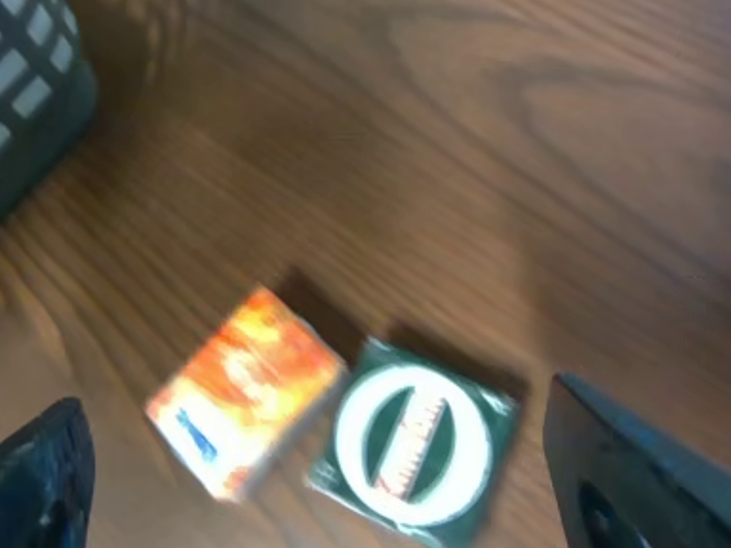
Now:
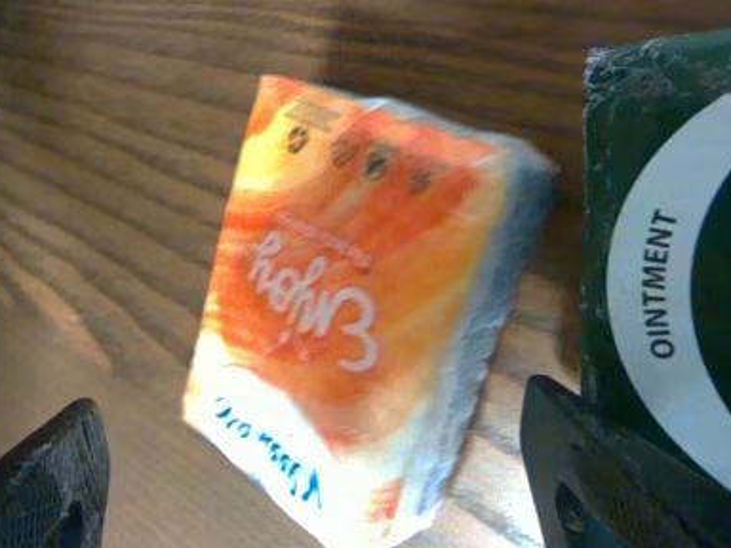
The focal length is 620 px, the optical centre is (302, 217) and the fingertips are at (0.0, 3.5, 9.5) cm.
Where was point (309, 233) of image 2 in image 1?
[259, 358]
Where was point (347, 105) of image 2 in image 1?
[292, 317]
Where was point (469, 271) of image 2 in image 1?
[311, 398]
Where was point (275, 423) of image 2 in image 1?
[210, 427]
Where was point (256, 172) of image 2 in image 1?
[244, 323]
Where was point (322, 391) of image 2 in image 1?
[244, 420]
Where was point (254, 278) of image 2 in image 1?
[225, 364]
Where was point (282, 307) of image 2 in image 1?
[234, 381]
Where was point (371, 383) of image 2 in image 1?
[265, 425]
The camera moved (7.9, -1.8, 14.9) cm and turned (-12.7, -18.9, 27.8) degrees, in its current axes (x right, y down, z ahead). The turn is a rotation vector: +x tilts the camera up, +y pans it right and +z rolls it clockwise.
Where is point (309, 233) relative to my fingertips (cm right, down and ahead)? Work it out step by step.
In image 1: (259, 358)
Lens distortion: small
With the camera's turn undone = (259, 358) rotated by (12.7, 18.9, -27.8) degrees = (499, 179)
Disparity in x = 499 - 309 = 190 px
Pixels from centre = 499 - 302 = 197 px
Depth = (focal length · move right - pixels from centre · move ahead) / disparity = (620 · 7.9 - 197 · 14.9) / 190 = (4898 - 2935.3) / 190 = 1962.7 / 190 = 10.3 cm
Right of the camera = (x - centre x) · depth / focal length = (309 - 302) · 10.3 / 620 = 0.1 cm
Down from the camera = (y - centre y) · depth / focal length = (233 - 217) · 10.3 / 620 = 0.3 cm
Offset = (right, down, depth) - fingertips = (0.1, 0.3, 10.3) - (0.0, 3.5, 9.5) = (0.1, -3.2, 0.8) cm
Would the fingertips close on that exact spot? no
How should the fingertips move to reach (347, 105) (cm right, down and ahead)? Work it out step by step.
In image 1: (292, 317)
Lens distortion: small
With the camera's turn undone = (292, 317) rotated by (12.7, 18.9, -27.8) degrees = (512, 126)
Disparity in x = 512 - 347 = 165 px
Pixels from centre = 512 - 302 = 210 px
Depth = (focal length · move right - pixels from centre · move ahead) / disparity = (620 · 7.9 - 210 · 14.9) / 165 = (4898 - 3129) / 165 = 1769 / 165 = 10.7 cm
Right of the camera = (x - centre x) · depth / focal length = (347 - 302) · 10.7 / 620 = 0.8 cm
Down from the camera = (y - centre y) · depth / focal length = (105 - 217) · 10.7 / 620 = -1.9 cm
Offset = (right, down, depth) - fingertips = (0.8, -1.9, 10.7) - (0.0, 3.5, 9.5) = (0.8, -5.4, 1.2) cm
Would the fingertips close on that exact spot? no
